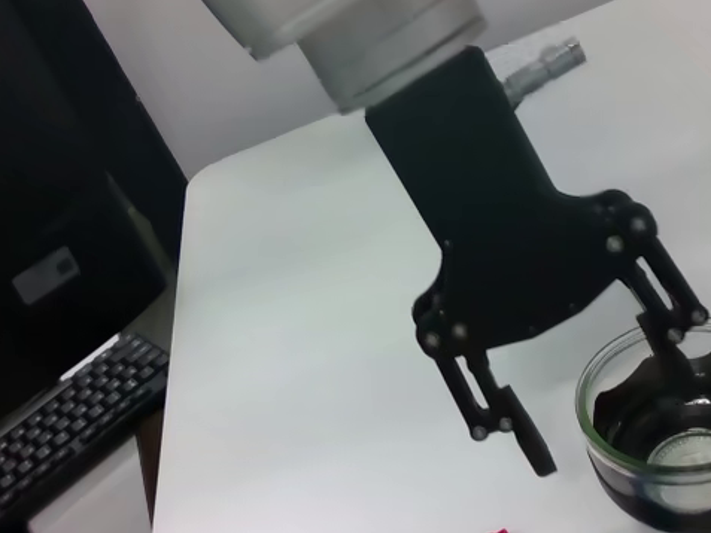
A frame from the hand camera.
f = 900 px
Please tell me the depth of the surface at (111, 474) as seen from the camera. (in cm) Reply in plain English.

Relative to the camera, the surface at (111, 474) sits at a depth of 80.1 cm.

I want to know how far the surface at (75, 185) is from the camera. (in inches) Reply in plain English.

From where the picture was taken, the surface at (75, 185) is about 28.2 in away.

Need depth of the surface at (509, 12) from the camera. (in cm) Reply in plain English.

The depth of the surface at (509, 12) is 70.6 cm.

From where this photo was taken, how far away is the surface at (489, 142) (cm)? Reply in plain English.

Measured from the camera, the surface at (489, 142) is 25.7 cm away.

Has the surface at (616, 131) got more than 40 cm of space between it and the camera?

Yes

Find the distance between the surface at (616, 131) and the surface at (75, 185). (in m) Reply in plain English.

Taking depth into account, the surface at (616, 131) and the surface at (75, 185) are 0.413 m apart.

